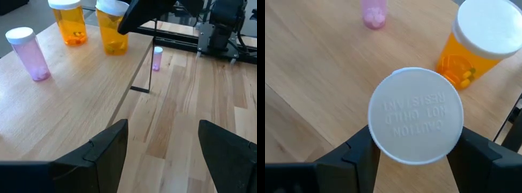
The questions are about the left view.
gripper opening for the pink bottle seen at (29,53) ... 2.6 cm
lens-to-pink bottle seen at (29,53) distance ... 19.8 cm
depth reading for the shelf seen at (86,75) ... 23.6 cm
